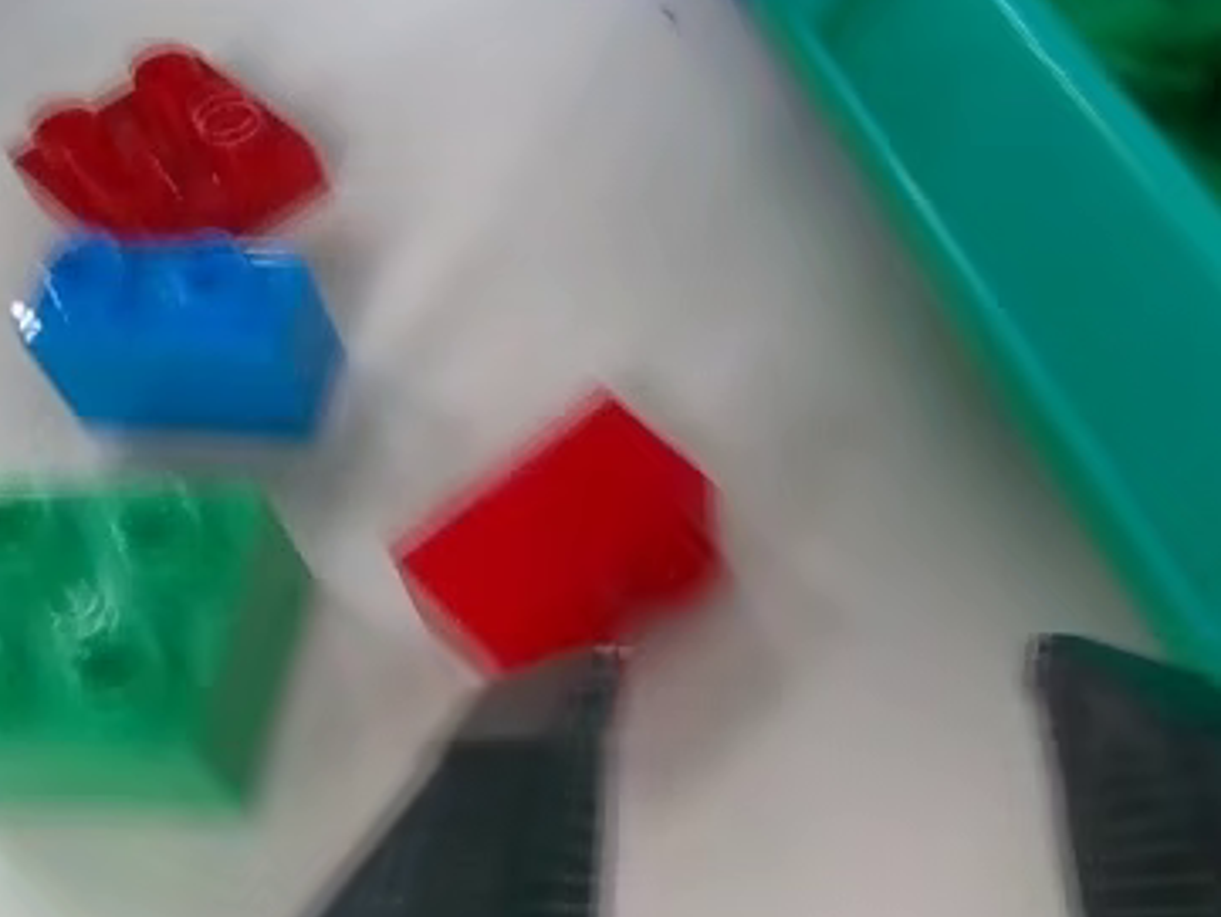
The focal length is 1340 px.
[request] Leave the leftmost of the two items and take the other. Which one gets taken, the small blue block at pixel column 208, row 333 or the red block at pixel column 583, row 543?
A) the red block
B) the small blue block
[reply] A
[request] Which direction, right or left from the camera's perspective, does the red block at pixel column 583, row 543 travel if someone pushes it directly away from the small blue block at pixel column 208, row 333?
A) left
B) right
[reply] B
